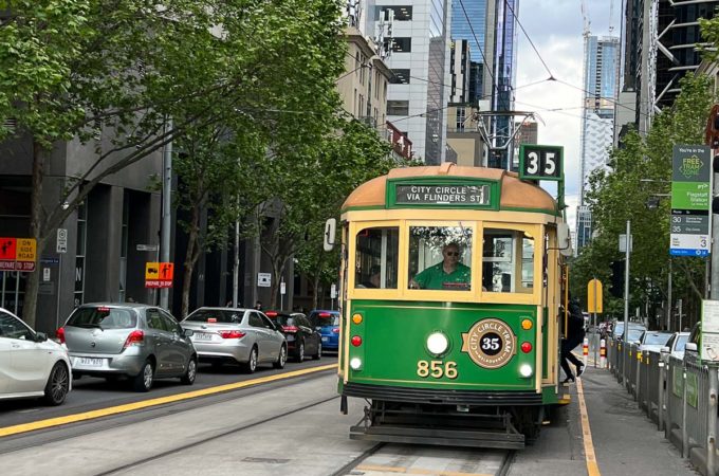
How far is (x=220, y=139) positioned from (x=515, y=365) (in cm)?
2596

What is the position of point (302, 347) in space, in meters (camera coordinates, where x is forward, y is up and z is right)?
(32.06, -3.33, -1.72)

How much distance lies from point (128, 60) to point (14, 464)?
599 inches

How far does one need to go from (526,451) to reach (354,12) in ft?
216

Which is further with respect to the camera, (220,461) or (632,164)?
(632,164)

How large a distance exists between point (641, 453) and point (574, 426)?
3.01 metres

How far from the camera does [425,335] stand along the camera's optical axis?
1159cm

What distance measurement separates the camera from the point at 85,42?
73.8 feet

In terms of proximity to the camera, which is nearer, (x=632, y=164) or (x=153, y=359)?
(x=153, y=359)

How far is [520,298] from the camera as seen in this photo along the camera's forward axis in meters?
11.6

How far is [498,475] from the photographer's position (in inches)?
414

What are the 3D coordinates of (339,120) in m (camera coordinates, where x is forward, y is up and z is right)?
(30.53, 3.41, -0.57)

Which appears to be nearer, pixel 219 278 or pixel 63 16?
pixel 63 16

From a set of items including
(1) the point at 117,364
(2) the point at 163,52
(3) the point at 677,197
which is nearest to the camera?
(3) the point at 677,197

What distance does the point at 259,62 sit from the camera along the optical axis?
23.9 m

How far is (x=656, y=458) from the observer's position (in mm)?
12430

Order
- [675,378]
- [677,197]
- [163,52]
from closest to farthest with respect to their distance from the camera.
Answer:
[675,378]
[677,197]
[163,52]

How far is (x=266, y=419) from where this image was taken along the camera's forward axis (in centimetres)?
1512

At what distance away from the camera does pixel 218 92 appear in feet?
81.3

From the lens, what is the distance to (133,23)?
74.8 ft

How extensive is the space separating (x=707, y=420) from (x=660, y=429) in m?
5.26

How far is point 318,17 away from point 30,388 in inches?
584

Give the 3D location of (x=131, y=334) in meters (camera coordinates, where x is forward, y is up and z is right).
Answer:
(18.64, -1.71, -4.03)
